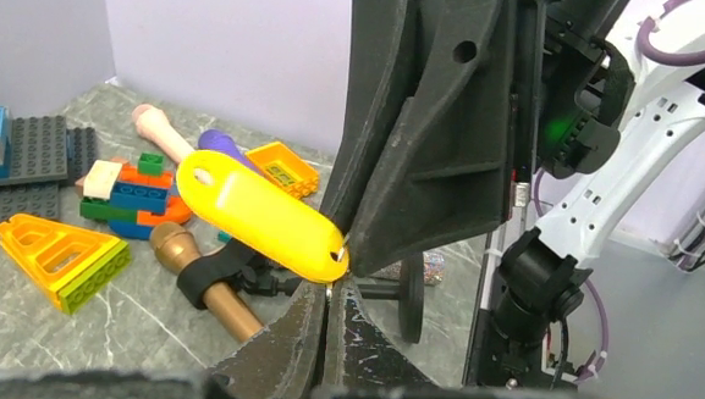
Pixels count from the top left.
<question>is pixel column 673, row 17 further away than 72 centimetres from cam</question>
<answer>no</answer>
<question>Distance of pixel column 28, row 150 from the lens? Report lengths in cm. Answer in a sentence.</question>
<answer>The image puts pixel column 28, row 150 at a depth of 68.0 centimetres.</answer>
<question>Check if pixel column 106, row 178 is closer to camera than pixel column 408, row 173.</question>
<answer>no</answer>
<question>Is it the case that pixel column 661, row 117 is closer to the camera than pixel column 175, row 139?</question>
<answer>yes</answer>
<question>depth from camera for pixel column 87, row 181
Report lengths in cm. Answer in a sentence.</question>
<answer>The depth of pixel column 87, row 181 is 63.3 centimetres.</answer>
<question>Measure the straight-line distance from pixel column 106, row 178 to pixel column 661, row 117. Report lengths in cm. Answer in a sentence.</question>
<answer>A straight line from pixel column 106, row 178 to pixel column 661, row 117 would be 60.8 centimetres long.</answer>
